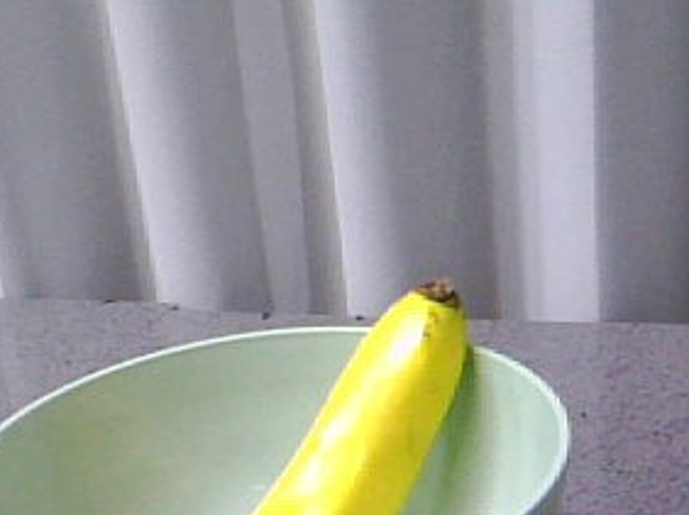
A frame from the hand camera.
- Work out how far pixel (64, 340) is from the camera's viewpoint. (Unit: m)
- Approximately 0.778 m
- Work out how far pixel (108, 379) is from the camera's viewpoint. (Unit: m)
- Approximately 0.453 m
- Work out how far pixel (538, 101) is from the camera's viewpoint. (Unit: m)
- Approximately 0.694 m
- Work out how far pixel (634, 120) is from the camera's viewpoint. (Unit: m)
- Approximately 0.679 m
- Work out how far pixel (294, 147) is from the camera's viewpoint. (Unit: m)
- Approximately 0.770 m
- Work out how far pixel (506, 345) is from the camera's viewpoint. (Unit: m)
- Approximately 0.692 m
